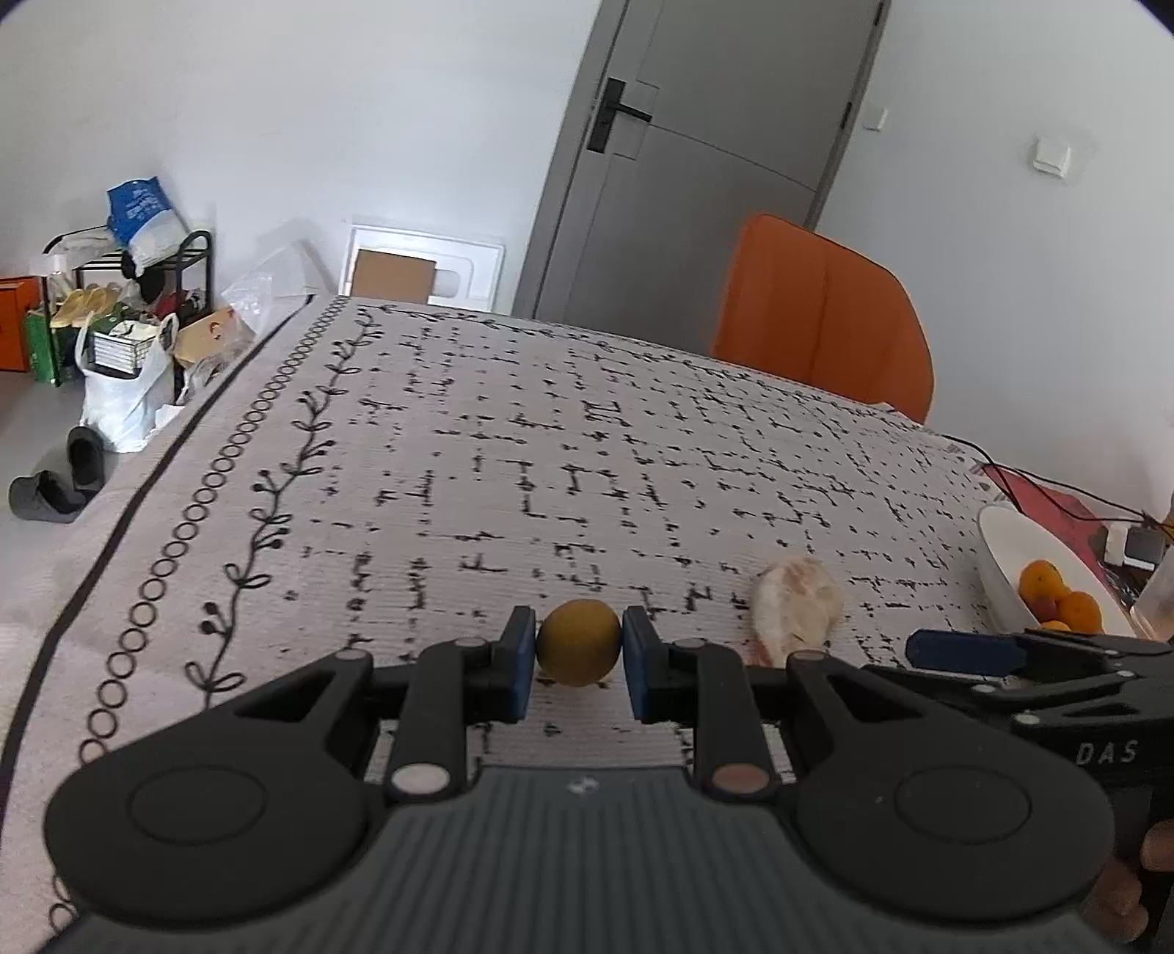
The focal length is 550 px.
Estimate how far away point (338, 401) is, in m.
0.27
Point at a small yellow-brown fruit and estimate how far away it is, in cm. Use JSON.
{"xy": [577, 647], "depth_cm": 13.6}
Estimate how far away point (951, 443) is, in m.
0.54
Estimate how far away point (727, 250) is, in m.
1.60
